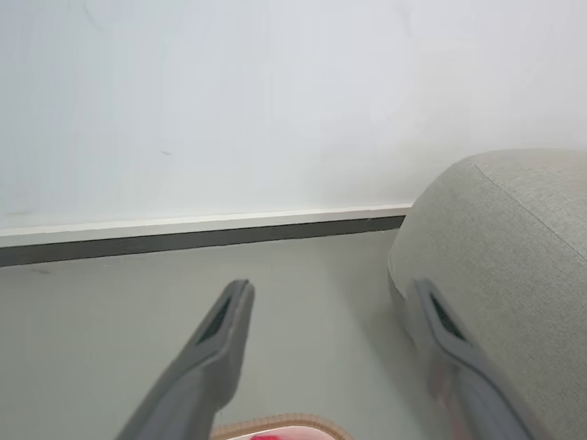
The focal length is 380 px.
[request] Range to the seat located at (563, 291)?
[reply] Approximately 14.5 in.
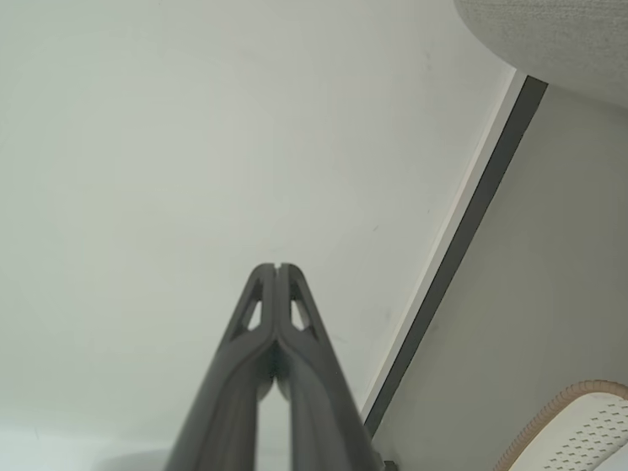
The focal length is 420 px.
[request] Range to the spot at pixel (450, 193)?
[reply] Approximately 30.7 in.
